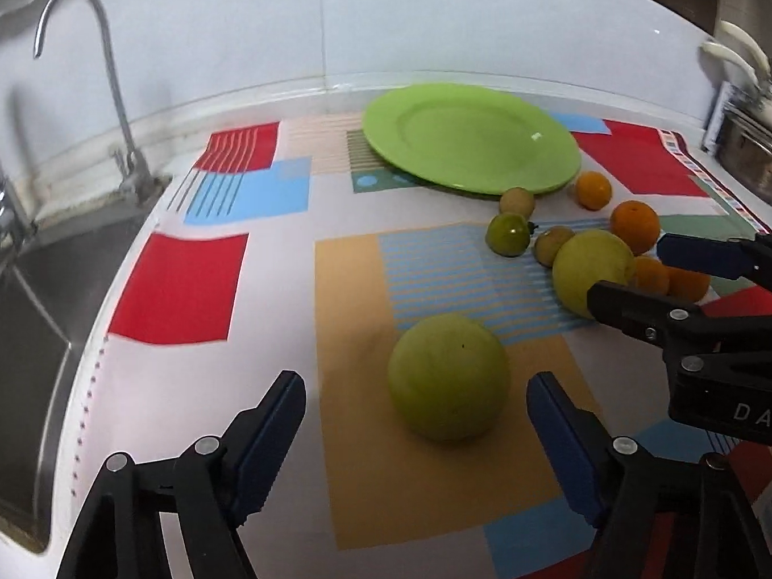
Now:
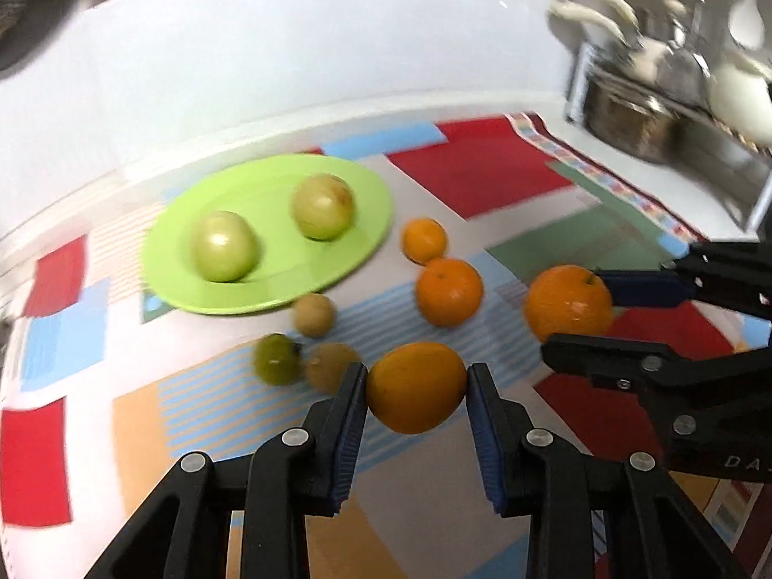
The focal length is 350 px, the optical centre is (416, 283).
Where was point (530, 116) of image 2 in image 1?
[675, 136]
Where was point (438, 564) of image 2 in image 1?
[629, 417]
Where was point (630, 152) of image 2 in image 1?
[751, 187]
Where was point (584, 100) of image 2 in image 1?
[718, 134]
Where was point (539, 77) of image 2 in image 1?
[684, 102]
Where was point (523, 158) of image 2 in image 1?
[670, 165]
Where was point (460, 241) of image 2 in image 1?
hidden
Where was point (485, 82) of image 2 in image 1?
[642, 95]
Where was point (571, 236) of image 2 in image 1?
[708, 229]
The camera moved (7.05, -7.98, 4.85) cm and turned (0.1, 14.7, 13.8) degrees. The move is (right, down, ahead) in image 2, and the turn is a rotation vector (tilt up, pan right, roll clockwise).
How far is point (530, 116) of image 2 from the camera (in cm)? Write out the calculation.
Match in image 1: (675, 136)
Lens distortion: too large to triangulate
Depth by eye ~ 49.7 cm
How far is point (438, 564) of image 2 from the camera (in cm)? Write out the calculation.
Match in image 1: (629, 417)
Lens distortion: too large to triangulate
Depth by eye ~ 11.8 cm
